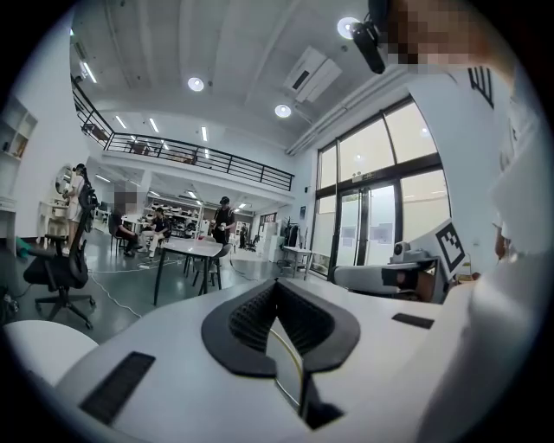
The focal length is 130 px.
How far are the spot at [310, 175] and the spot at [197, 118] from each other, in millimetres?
4266 millimetres
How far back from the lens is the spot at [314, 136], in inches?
147.9 inches
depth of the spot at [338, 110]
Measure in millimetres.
2724 millimetres
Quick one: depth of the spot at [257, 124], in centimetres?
417.0 centimetres
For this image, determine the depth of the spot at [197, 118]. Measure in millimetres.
3384 millimetres
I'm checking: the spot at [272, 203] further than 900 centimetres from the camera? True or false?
false
